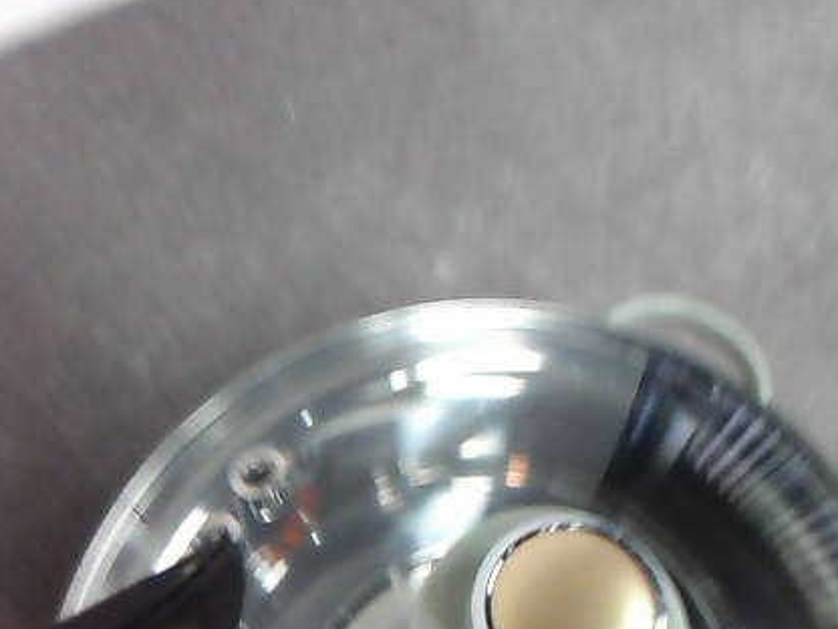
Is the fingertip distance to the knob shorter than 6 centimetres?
Nope.
